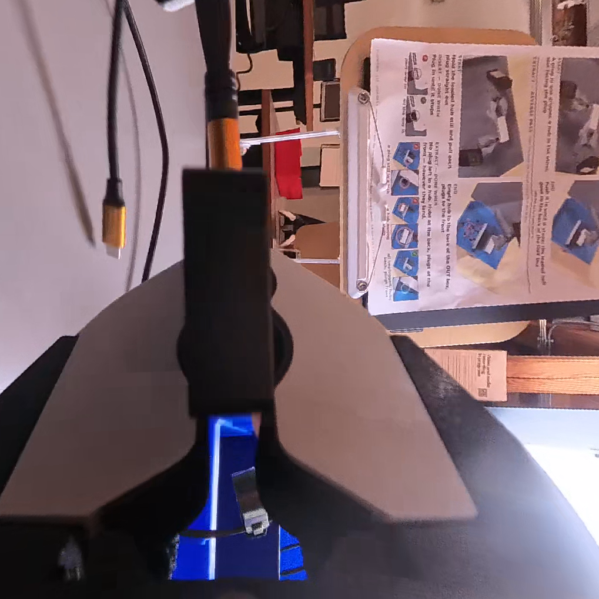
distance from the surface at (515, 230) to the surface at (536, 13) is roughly 478.5 cm
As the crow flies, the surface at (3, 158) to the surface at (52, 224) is 3.6 cm.
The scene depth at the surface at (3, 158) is 15.0 cm.
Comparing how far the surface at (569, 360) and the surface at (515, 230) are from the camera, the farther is the surface at (569, 360).
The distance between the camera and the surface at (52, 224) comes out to 18.1 cm.
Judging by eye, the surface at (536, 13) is 433.1 cm from the camera.
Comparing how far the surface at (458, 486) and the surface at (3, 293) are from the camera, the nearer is the surface at (458, 486).
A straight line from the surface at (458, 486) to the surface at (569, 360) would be 315.9 cm long.
